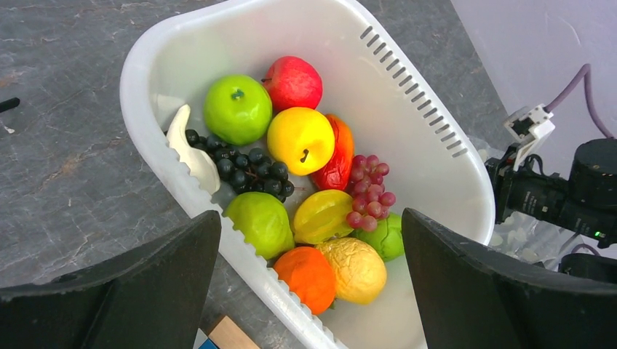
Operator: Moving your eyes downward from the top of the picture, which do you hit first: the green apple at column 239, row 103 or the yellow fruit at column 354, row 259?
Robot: the green apple
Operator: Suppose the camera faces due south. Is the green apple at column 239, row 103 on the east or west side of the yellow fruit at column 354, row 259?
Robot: east
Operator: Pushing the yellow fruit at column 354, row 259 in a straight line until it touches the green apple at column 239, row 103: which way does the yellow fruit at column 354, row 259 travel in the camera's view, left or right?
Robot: left
